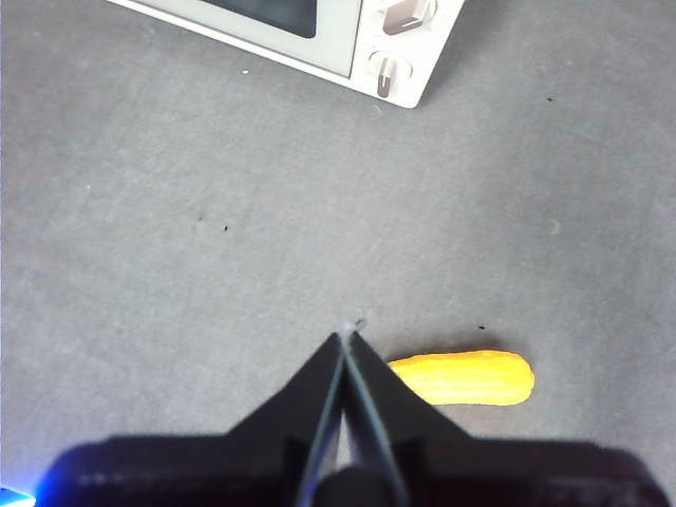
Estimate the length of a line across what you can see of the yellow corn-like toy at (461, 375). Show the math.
True span ≈ 4.0 cm
Edge pixels: (461, 353), (461, 402)
Span in pixels = 402 − 353 = 49 px
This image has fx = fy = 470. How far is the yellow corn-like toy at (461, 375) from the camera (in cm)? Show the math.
Depth = focal length × true span / span in pixels = 470 × 4.0 / 49 = 38.4 cm
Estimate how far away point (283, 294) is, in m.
0.422
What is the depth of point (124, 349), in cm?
39.9
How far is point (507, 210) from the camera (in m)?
0.459
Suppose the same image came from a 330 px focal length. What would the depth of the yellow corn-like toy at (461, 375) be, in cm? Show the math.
Depth = focal length × true span / span in pixels = 330 × 4.0 / 49 = 26.9 cm
